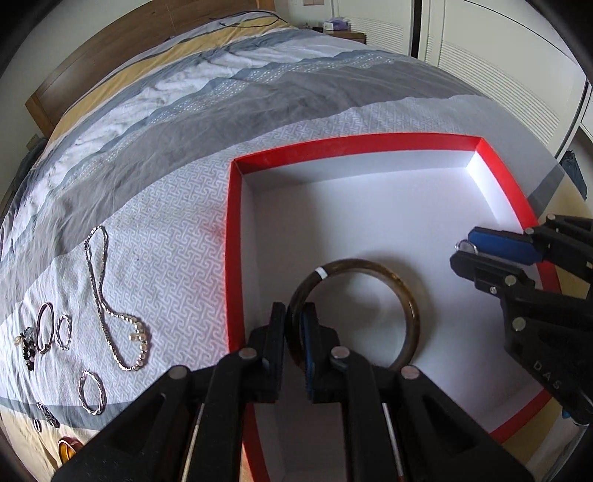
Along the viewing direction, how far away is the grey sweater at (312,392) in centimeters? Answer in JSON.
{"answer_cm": null}
